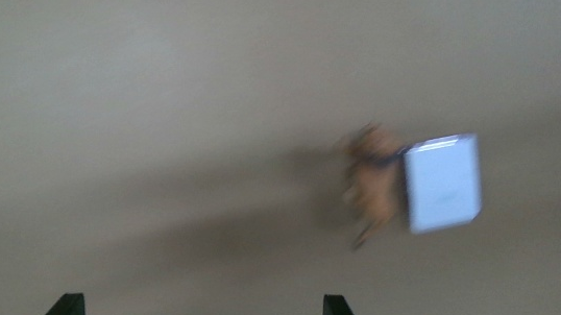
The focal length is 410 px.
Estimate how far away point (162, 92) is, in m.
0.37
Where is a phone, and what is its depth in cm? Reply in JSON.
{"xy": [443, 184], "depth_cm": 40.7}
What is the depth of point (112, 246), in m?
0.38
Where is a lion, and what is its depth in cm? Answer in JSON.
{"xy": [371, 184], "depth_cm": 37.7}
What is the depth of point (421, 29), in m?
0.40
